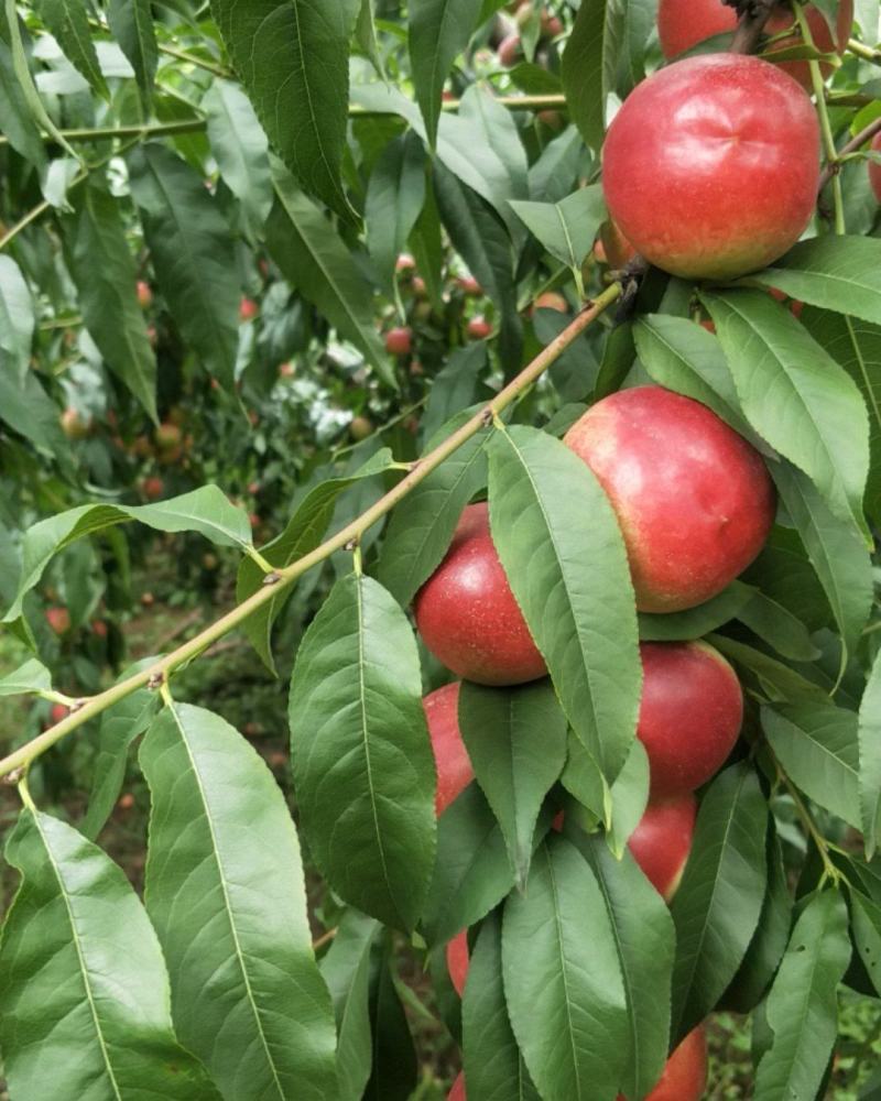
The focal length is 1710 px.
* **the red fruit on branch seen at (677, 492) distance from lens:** 55.3 cm
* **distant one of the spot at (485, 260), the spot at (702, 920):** the spot at (485, 260)
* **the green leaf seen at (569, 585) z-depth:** 51.9 cm
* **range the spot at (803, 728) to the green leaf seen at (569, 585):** 14.5 cm
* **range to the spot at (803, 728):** 61.8 cm
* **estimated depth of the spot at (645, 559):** 55.8 cm
